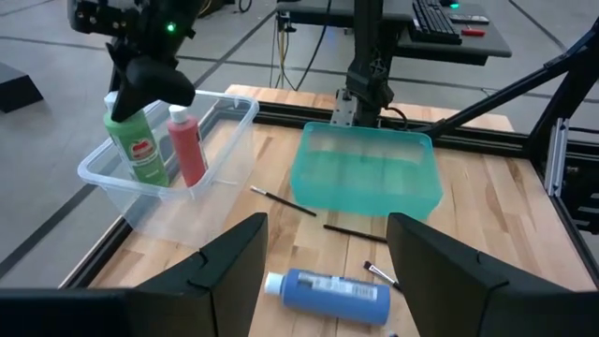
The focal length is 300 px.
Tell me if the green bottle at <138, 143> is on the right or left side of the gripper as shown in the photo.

left

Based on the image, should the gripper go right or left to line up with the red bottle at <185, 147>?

left

